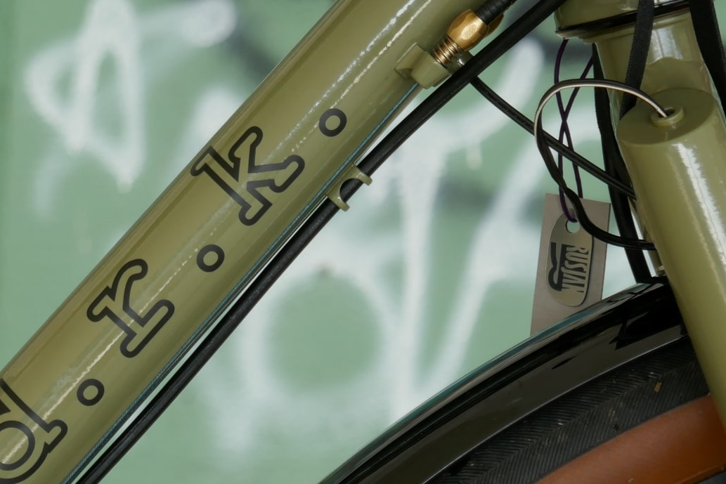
Before I do anything, I need to know how wide the paper hang tag at pixel (567, 263) is. Measure in meters. Return JSON. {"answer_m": 0.021}
From the camera, how far is the black cable at pixel (150, 411)? Measure in meters. Return JSON. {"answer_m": 0.494}
